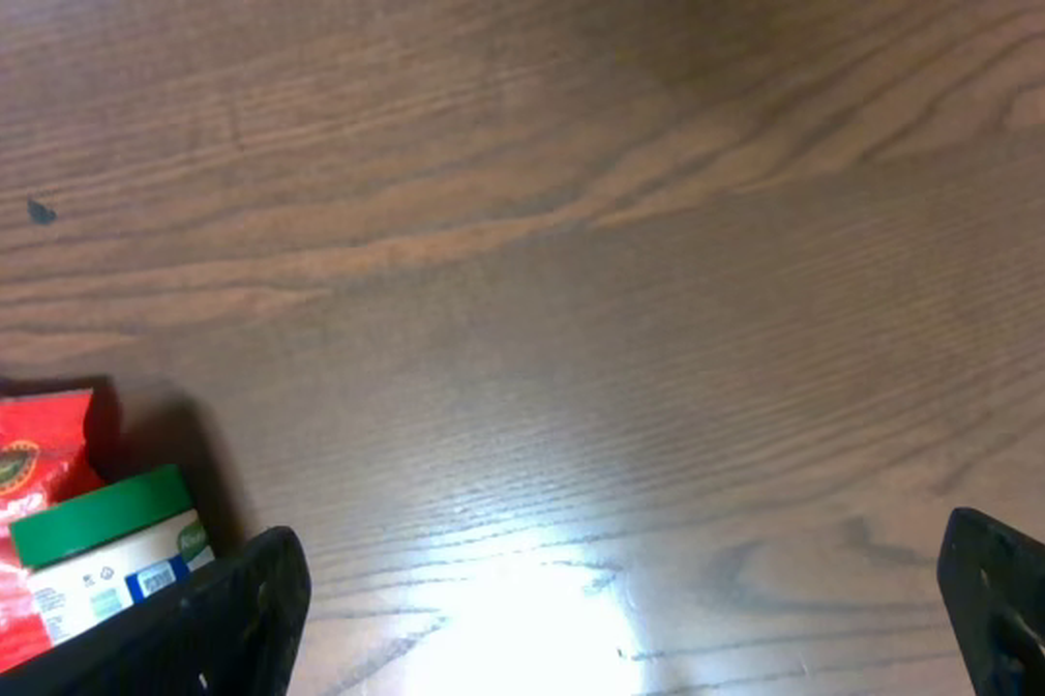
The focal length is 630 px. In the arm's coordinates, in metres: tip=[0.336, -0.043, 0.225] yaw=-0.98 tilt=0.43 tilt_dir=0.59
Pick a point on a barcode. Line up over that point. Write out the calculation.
Barcode: at (105, 596)
Where the gripper would land: (612, 413)
Offset right in the picture: about -0.222 m
Offset up in the picture: about -0.076 m
Picture right, in the arm's axes = (cos(yaw), sin(yaw)) = (cos(-0.98), sin(-0.98)) = (0.557, -0.830)
Picture up, in the arm's axes = (-sin(yaw), cos(yaw)) = (0.830, 0.557)
Move = offset right * picture right + offset up * picture up = -0.222 * (0.557, -0.830) + (-0.076) * (0.830, 0.557) = (-0.187, 0.142) m
Goal = tip + move = (0.336, -0.043) + (-0.187, 0.142) = (0.149, 0.099) m
Length of the move = sqrt((-0.187)^2 + 0.142^2) = 0.235 m
Lined up before the move (within 0.02 m)? 0.235 >= 0.02, so no
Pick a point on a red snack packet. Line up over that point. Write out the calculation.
Red snack packet: at (45, 474)
Where the gripper would land: (612, 413)
Offset right in the picture: about -0.280 m
Offset up in the picture: about -0.029 m
Picture right, in the arm's axes = (cos(yaw), sin(yaw)) = (cos(-0.98), sin(-0.98)) = (0.557, -0.830)
Picture up, in the arm's axes = (-sin(yaw), cos(yaw)) = (0.830, 0.557)
Move = offset right * picture right + offset up * picture up = -0.280 * (0.557, -0.830) + (-0.029) * (0.830, 0.557) = (-0.180, 0.216) m
Goal = tip + move = (0.336, -0.043) + (-0.180, 0.216) = (0.156, 0.173) m
Length of the move = sqrt((-0.180)^2 + 0.216^2) = 0.281 m
Lined up before the move (within 0.02 m)? 0.281 >= 0.02, so no
